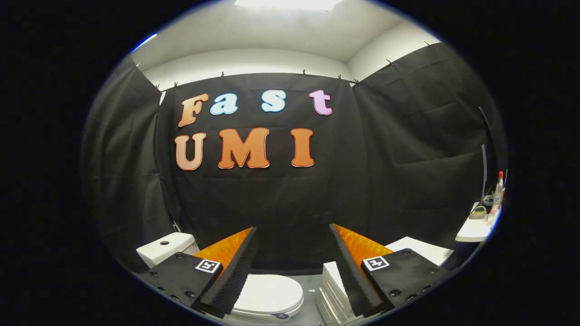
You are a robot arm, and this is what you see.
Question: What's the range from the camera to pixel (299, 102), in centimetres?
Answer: It's about 120.3 centimetres away.

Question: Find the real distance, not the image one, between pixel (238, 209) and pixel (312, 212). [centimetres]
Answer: About 58.6 centimetres.

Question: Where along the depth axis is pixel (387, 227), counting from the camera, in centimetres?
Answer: The camera is 98.7 centimetres from pixel (387, 227).

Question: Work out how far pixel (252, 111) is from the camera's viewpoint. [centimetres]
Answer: Pixel (252, 111) sits about 112.6 centimetres away.

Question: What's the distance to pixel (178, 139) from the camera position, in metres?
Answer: Close to 1.012 metres.

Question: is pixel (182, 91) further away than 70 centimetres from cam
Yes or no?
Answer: Yes.

